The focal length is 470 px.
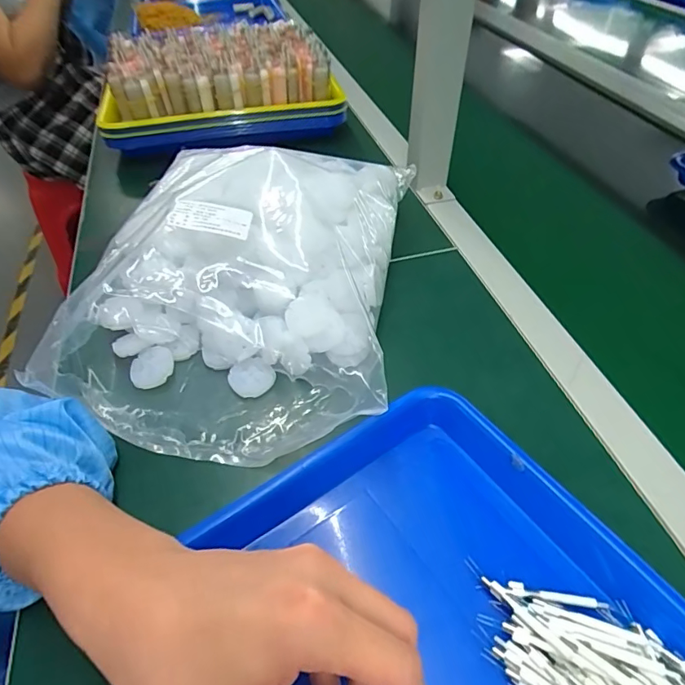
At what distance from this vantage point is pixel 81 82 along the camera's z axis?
117.7 centimetres

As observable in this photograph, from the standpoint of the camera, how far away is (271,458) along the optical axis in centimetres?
33.1

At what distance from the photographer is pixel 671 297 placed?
2.330 ft

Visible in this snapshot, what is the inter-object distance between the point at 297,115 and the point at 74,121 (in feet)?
2.660

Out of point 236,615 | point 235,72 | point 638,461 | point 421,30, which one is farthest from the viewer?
point 235,72

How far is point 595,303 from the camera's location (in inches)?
30.37

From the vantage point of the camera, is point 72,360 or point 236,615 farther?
point 72,360

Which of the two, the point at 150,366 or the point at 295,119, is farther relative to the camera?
the point at 295,119

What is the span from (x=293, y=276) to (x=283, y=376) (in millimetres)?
84

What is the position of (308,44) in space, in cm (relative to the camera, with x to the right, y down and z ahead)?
(-5.1, -44.5, 70.4)

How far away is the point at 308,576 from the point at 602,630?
0.170m

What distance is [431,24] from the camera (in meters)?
0.454

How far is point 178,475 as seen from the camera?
340mm

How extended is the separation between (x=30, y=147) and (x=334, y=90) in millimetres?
865

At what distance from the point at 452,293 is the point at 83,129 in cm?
114.0

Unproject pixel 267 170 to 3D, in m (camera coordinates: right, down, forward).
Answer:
(-0.070, -0.160, 0.437)

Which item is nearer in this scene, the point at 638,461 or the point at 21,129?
the point at 638,461

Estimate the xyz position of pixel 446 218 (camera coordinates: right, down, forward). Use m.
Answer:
(0.122, -0.145, 0.552)

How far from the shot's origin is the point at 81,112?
3.873 ft

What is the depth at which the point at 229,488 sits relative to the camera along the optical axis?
334 mm

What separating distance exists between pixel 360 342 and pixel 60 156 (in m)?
1.141

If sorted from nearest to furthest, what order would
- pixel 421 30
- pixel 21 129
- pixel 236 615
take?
pixel 236 615 < pixel 421 30 < pixel 21 129

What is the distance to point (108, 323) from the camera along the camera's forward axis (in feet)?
1.329
